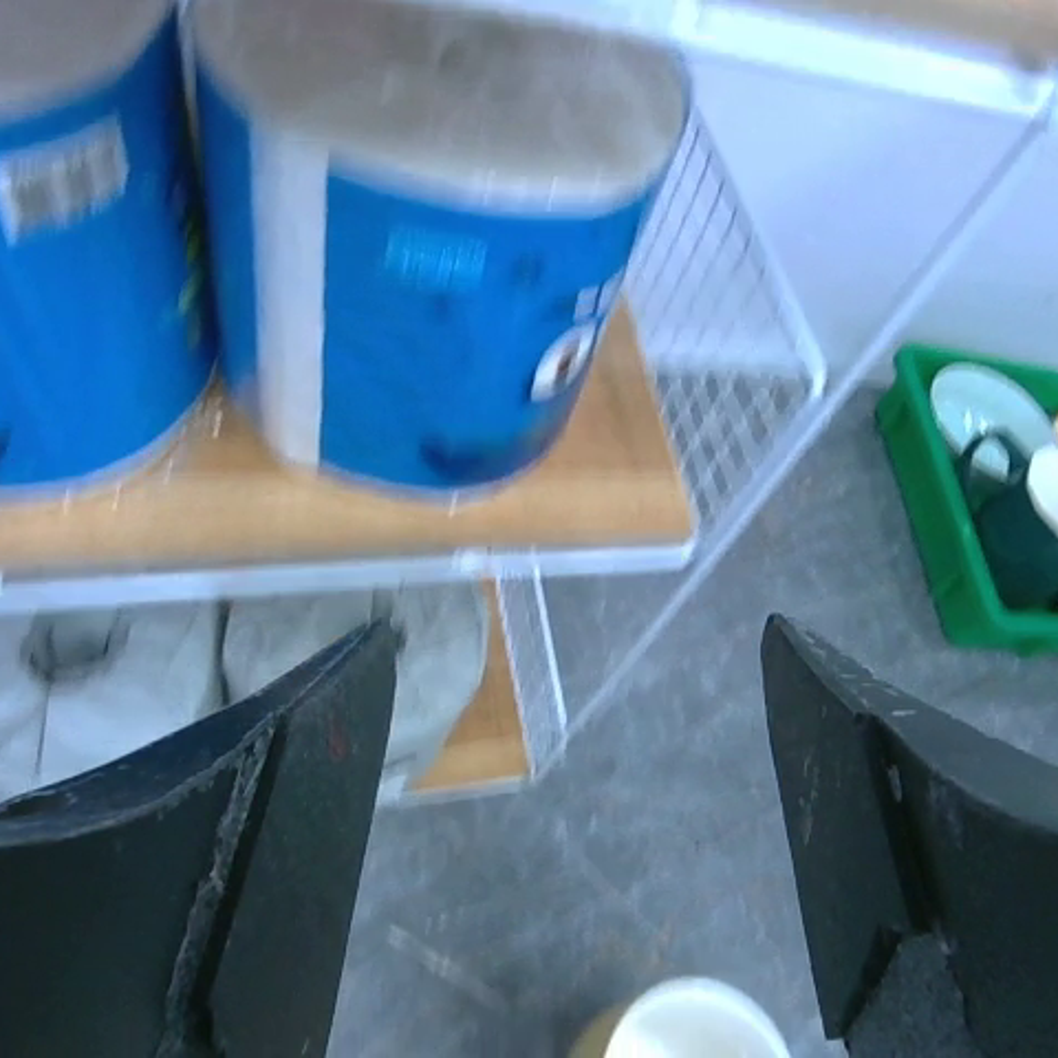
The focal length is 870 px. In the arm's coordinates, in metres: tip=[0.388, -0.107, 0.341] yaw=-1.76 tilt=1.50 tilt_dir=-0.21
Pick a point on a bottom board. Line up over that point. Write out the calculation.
Bottom board: at (483, 750)
Spot straight below the gripper: (404, 955)
Offset right in the image ≈ 0.029 m
Offset up in the image ≈ 0.099 m
Image right, in the arm's axes = (cos(yaw), sin(yaw)) = (cos(-1.76), sin(-1.76)) = (-0.188, -0.982)
Image up, in the arm's axes = (-sin(yaw), cos(yaw)) = (0.982, -0.188)
Move = offset right × image right + offset up × image up = 0.029 × (-0.188, -0.982) + 0.099 × (0.982, -0.188) = (0.092, -0.047) m
New position = tip + move = (0.388, -0.107) + (0.092, -0.047) = (0.480, -0.154) m
Distance to move = √(0.092² + (-0.047)²) = 0.103 m
Already lined up (within 0.02 m)? 0.103 ≥ 0.02, so no
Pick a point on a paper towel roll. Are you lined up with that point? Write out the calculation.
Paper towel roll: at (38, 699)
Spot straight below the gripper: (404, 955)
Offset right in the image ≈ -0.149 m
Offset up in the image ≈ 0.058 m
Image right, in the arm's axes = (cos(yaw), sin(yaw)) = (cos(-1.76), sin(-1.76)) = (-0.188, -0.982)
Image up, in the arm's axes = (-sin(yaw), cos(yaw)) = (0.982, -0.188)
Move = offset right × image right + offset up × image up = -0.149 × (-0.188, -0.982) + 0.058 × (0.982, -0.188) = (0.085, 0.135) m
New position = tip + move = (0.388, -0.107) + (0.085, 0.135) = (0.473, 0.028) m
Distance to move = √(0.085² + 0.135²) = 0.160 m
Lined up (within 0.02 m)? 0.160 ≥ 0.02, so no
